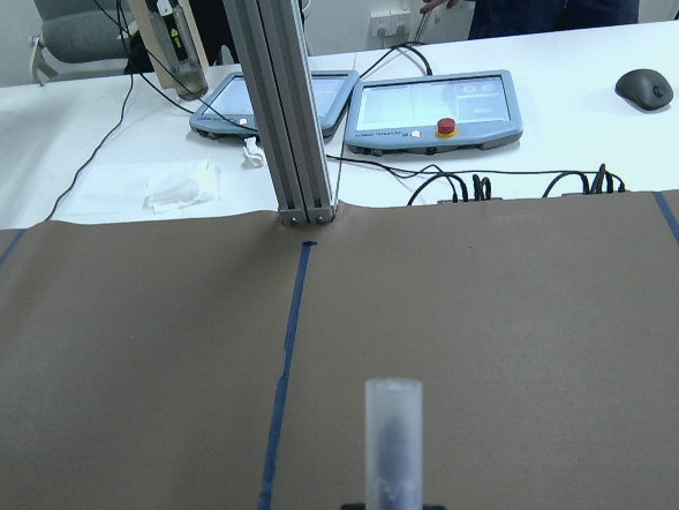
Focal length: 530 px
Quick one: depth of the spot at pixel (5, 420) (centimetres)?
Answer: 50.5 cm
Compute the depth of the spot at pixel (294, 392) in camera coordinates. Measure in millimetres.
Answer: 482 mm
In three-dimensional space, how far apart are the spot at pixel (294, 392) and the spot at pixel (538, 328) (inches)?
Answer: 9.2 in
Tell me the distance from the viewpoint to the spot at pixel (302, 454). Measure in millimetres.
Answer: 439 mm
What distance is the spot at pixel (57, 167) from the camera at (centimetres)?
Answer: 103.6 cm
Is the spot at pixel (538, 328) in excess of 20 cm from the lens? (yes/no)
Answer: Yes
